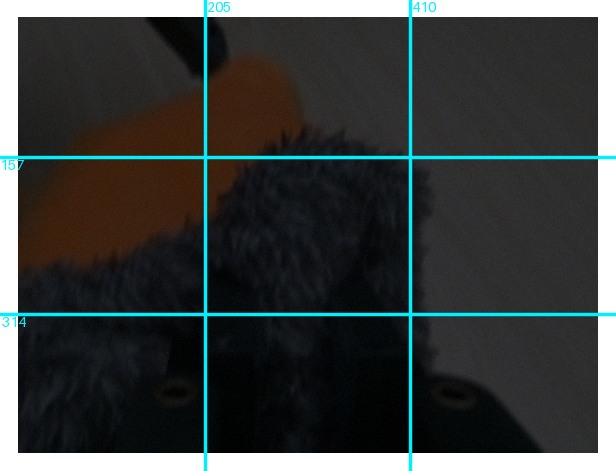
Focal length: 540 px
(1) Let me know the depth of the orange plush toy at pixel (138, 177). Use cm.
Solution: About 13.7 cm from the camera.
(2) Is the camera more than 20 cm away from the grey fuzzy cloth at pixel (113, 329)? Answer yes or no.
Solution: No.
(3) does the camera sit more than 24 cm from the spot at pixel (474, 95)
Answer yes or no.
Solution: Yes.
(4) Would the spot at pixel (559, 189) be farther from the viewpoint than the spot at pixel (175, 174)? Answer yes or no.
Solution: Yes.
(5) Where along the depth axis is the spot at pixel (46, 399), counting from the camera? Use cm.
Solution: About 8.0 cm.
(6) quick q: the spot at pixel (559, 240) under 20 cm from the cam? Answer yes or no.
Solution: No.
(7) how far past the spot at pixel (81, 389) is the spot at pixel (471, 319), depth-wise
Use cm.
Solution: Roughly 16.7 cm.
